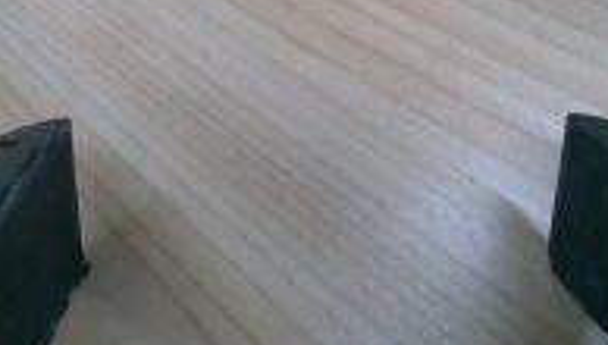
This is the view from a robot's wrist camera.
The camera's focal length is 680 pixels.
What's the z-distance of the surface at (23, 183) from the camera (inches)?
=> The depth is 2.8 inches.
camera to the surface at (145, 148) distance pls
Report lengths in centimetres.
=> About 11.2 centimetres from the camera.
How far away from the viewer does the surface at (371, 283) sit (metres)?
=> About 0.105 metres.
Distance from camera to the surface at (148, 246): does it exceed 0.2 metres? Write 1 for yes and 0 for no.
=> 0
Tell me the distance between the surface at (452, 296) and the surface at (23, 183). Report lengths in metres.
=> Somewhere around 0.064 metres.
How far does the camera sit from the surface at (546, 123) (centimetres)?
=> 11.8 centimetres.
